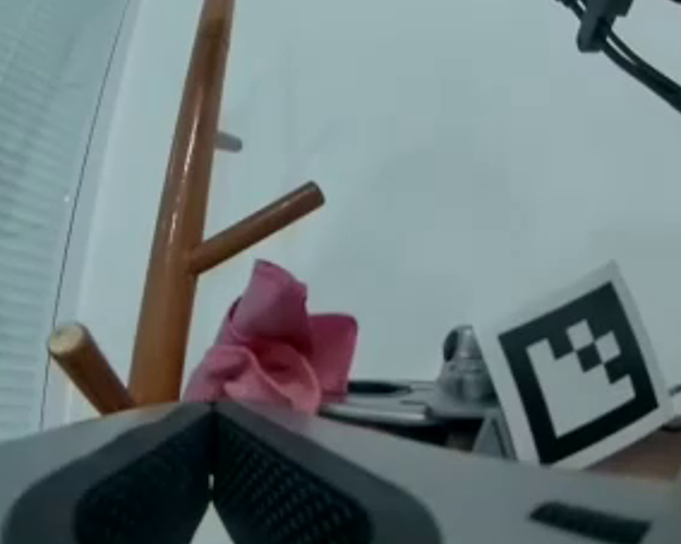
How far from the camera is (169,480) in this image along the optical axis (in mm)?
80

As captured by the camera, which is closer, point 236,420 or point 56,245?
point 236,420

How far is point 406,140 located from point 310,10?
303 millimetres

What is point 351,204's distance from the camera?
1.411 feet

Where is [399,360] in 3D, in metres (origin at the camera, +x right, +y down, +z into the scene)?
(0.060, 0.087, 0.375)

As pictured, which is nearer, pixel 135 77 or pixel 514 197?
pixel 514 197

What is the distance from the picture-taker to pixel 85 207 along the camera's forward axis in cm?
46.0

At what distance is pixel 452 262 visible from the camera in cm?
39.2

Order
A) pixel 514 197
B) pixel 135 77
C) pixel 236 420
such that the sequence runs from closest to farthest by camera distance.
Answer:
pixel 236 420
pixel 514 197
pixel 135 77

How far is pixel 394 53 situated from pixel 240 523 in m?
0.54

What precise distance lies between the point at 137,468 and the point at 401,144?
17.05 inches

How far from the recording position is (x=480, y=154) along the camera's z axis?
0.41 m

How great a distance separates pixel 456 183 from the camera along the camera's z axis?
0.41m

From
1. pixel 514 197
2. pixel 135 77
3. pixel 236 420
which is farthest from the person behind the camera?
pixel 135 77

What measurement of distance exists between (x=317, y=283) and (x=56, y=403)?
1.303 ft

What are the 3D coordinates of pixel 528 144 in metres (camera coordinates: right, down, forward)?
(0.217, -0.133, 0.401)

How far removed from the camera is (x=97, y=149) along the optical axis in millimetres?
482

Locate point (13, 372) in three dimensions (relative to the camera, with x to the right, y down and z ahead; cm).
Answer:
(-42.1, 15.6, 35.0)

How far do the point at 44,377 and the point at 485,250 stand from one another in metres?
0.58

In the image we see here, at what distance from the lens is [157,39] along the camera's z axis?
552mm

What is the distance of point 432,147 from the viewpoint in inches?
16.80

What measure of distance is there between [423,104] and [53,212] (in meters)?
0.54
